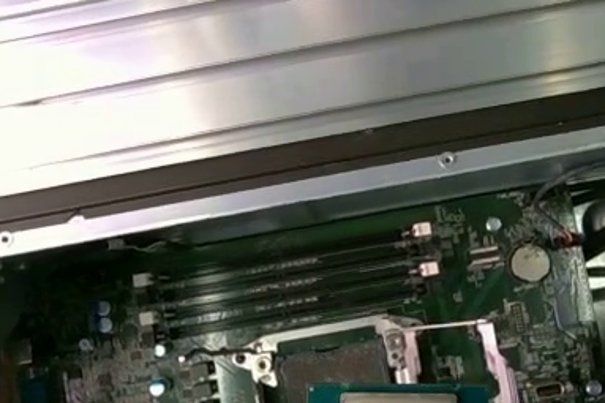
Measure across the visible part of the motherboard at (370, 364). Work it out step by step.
Actual size ≈ 30.5 cm
Edge pixels: (20, 372), (597, 360)
Size in pixels = √((597 − 20)² + (372 − 360)²) = 577 px
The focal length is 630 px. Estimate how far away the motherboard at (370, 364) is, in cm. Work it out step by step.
Distance from the camera = focal length × actual size ÷ size in pixels = 630 × 30.5 ÷ 577 = 33.3 cm
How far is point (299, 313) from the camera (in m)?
0.33
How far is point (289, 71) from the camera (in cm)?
37.3
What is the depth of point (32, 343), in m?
0.32
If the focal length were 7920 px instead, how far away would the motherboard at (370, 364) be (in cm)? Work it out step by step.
Distance from the camera = focal length × actual size ÷ size in pixels = 7920 × 30.5 ÷ 577 = 418.6 cm
